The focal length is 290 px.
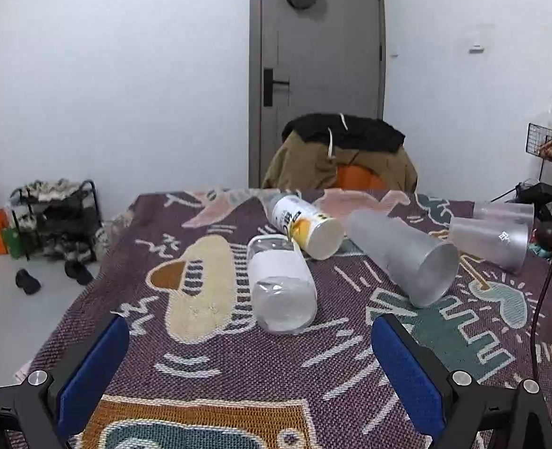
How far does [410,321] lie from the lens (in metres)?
0.29

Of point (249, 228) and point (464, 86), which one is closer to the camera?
point (249, 228)

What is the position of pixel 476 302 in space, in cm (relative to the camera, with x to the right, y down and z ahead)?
(27.6, 10.3, 31.7)

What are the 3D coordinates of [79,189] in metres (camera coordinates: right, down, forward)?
(-1.186, -0.221, 1.462)

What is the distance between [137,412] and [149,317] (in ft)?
0.39

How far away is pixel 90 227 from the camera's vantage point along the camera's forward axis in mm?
1568

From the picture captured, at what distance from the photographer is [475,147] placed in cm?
101.3

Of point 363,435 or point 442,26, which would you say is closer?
point 363,435

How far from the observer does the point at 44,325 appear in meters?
1.04

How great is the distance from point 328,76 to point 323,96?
0.13 m

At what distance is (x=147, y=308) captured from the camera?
28.9 cm

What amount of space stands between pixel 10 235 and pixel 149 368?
213.0cm

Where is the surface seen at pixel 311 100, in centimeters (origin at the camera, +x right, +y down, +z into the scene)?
(22.9, -75.8, 166.1)

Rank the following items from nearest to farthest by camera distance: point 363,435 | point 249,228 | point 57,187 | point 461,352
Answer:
point 363,435 → point 461,352 → point 249,228 → point 57,187

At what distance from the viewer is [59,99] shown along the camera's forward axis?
133.3cm

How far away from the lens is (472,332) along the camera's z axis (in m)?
0.27

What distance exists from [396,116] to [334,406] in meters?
1.78

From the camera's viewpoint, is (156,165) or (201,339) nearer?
(201,339)

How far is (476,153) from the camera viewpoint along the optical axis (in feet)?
3.31

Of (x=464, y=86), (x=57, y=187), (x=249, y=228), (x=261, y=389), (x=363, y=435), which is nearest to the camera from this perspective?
(x=363, y=435)

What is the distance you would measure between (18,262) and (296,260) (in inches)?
86.96

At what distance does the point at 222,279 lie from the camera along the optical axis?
352 millimetres
